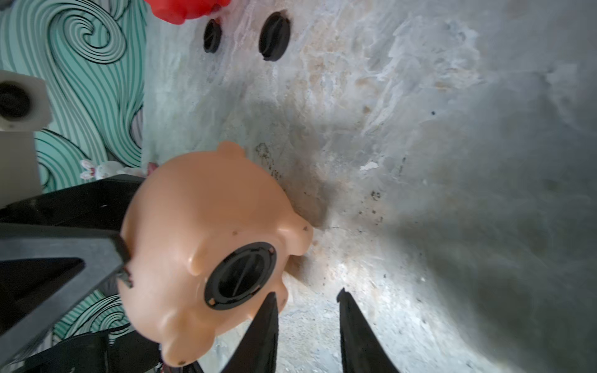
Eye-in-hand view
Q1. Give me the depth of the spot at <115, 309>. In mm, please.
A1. Around 568 mm

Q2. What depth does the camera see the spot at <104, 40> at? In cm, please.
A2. Around 47.7 cm

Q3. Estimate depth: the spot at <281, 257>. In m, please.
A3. Around 0.130 m

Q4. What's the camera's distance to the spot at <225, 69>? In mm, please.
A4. Around 241 mm

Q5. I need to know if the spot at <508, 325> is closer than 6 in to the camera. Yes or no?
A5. Yes

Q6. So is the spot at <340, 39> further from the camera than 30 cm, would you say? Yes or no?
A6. No

